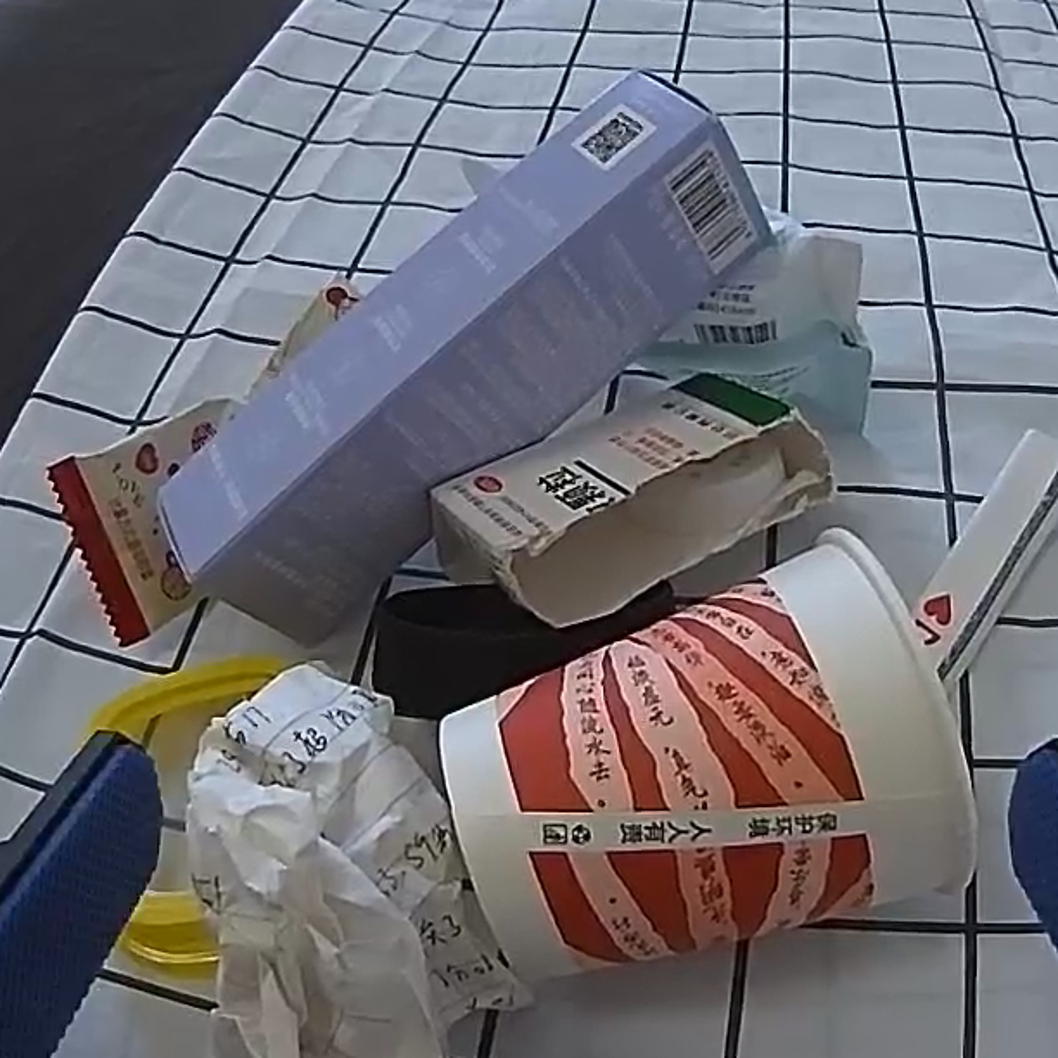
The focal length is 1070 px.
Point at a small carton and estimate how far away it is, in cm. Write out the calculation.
Location: (649, 486)
Edges: (597, 420), (665, 577)
Size in pixels = sqrt((665 - 597)^2 + (577 - 420)^2) = 171 px
Physical size ≈ 3.9 cm
Distance = focal length * physical size / size in pixels = 1070 * 3.9 / 171 = 24.4 cm
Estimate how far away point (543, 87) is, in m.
0.43
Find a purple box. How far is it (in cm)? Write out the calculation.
Location: (600, 237)
Edges: (205, 590), (722, 128)
Size in pixels = sqrt((722 - 205)^2 + (590 - 128)^2) = 693 px
Physical size ≈ 14.8 cm
Distance = focal length * physical size / size in pixels = 1070 * 14.8 / 693 = 22.9 cm
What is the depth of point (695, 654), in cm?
17.2
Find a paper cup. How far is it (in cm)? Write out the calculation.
Location: (744, 768)
Edges: (455, 822), (946, 695)
Size in pixels = sqrt((946 - 455)^2 + (822 - 695)^2) = 507 px
Physical size ≈ 8.1 cm
Distance = focal length * physical size / size in pixels = 1070 * 8.1 / 507 = 17.1 cm
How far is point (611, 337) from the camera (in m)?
0.24
